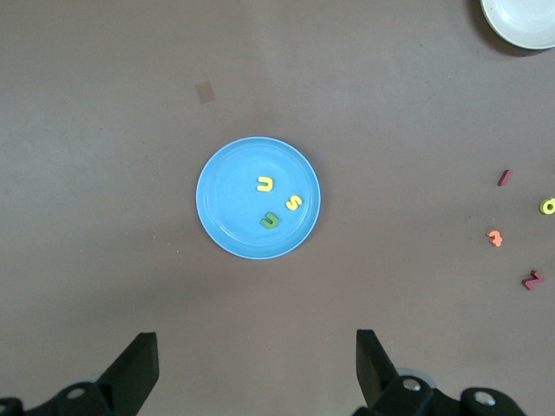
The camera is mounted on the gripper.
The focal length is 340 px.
Tell me how far into the scene point (492, 351) sits, measured from the camera. Give it in centimetres. Roughly is fine.
=> 63 cm.
How far does point (36, 135) lie from the point of view of this shot, in centimetres? Roughly is fine.
=> 53 cm.
Would you say point (203, 399) sits under 26 cm away from the camera?
=> No.
How far does point (50, 162) sit from point (492, 351), in centimetres? Roughly is fine.
=> 85 cm.
What distance separates point (50, 162) from the camera, in centimetres? Roughly is fine.
=> 54 cm.
